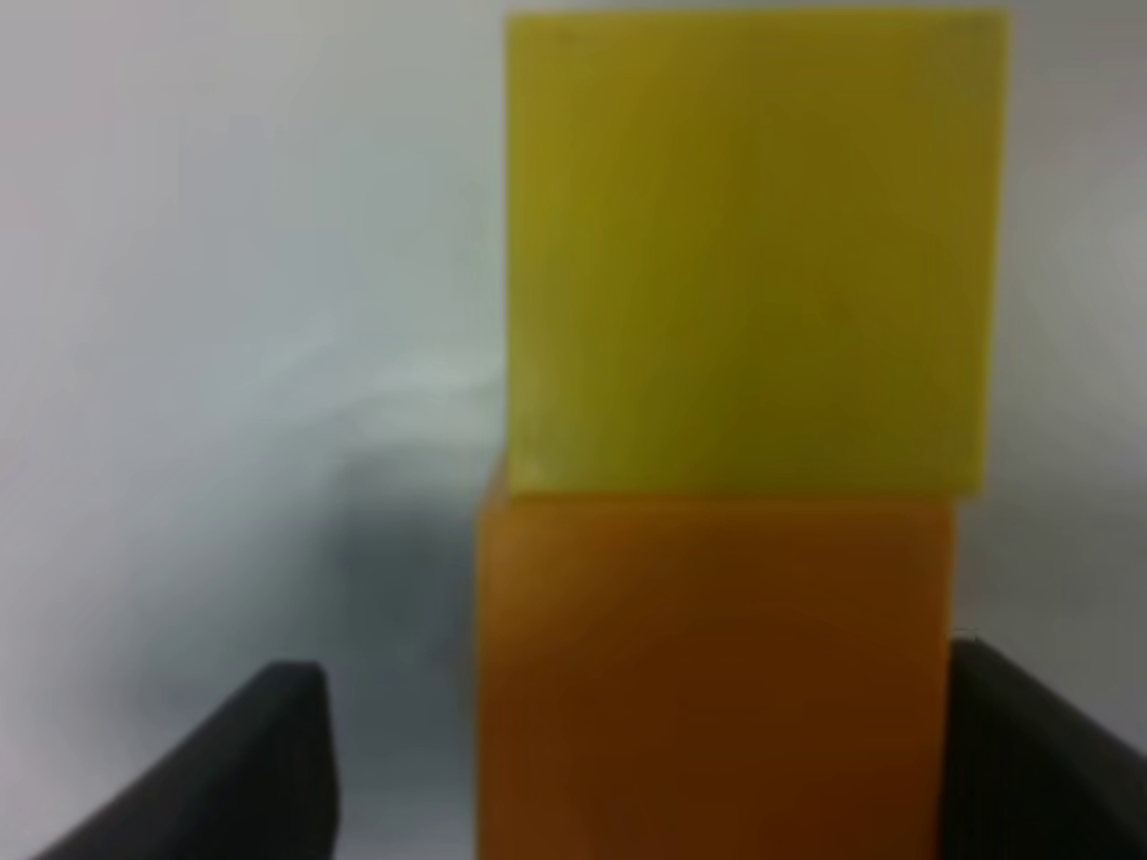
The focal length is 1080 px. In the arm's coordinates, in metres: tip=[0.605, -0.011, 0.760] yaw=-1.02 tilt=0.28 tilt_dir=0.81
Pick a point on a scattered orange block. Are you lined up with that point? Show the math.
Scattered orange block: at (712, 672)
Spot straight below the gripper: (611, 714)
Offset right in the picture ≈ 0.011 m
Offset up in the picture ≈ 0.010 m
Picture right, in the arm's axes = (cos(yaw), sin(yaw)) = (cos(-1.02), sin(-1.02)) = (0.523, -0.852)
Picture up, in the arm's axes = (-sin(yaw), cos(yaw)) = (0.852, 0.523)
Move = offset right × picture right + offset up × picture up = 0.011 × (0.523, -0.852) + 0.010 × (0.852, 0.523) = (0.014, -0.004) m
Target = tip + move = (0.605, -0.011) + (0.014, -0.004) = (0.619, -0.015) m
Distance to move = √(0.014² + (-0.004)²) = 0.015 m
Lined up (within 0.02 m)? 0.015 < 0.02, so yes
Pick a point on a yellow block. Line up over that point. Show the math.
Yellow block: at (750, 251)
Spot straight below the gripper: (611, 714)
Offset right in the picture ≈ 0.014 m
Offset up in the picture ≈ 0.049 m
Picture right, in the arm's axes = (cos(yaw), sin(yaw)) = (cos(-1.02), sin(-1.02)) = (0.523, -0.852)
Picture up, in the arm's axes = (-sin(yaw), cos(yaw)) = (0.852, 0.523)
Move = offset right × picture right + offset up × picture up = 0.014 × (0.523, -0.852) + 0.049 × (0.852, 0.523) = (0.049, 0.014) m
Target = tip + move = (0.605, -0.011) + (0.049, 0.014) = (0.654, 0.003) m
Distance to move = √(0.049² + 0.014²) = 0.051 m
Lined up before the move (within 0.02 m)? 0.051 ≥ 0.02, so no
